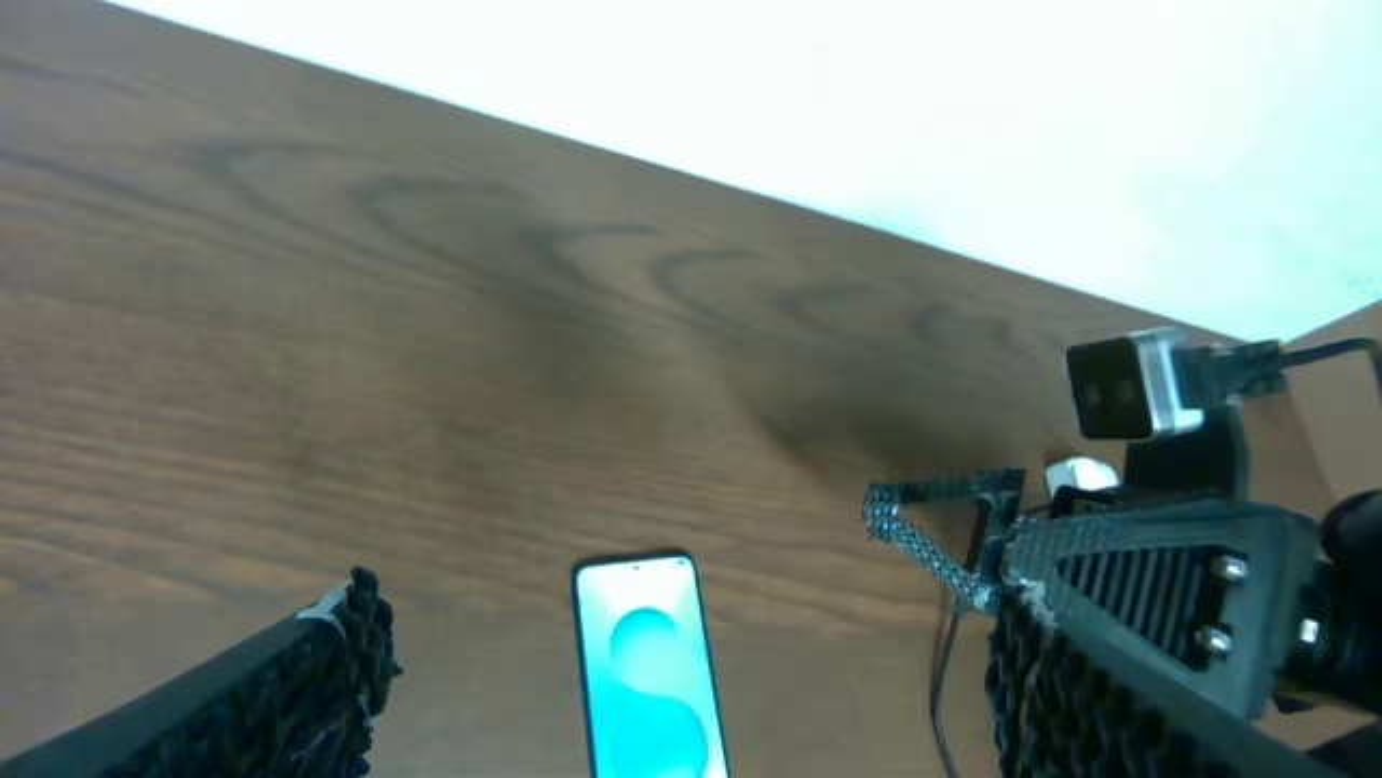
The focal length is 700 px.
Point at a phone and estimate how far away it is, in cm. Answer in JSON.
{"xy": [655, 733], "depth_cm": 37.8}
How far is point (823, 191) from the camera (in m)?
0.599
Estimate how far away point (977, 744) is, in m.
0.464
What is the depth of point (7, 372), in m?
0.333
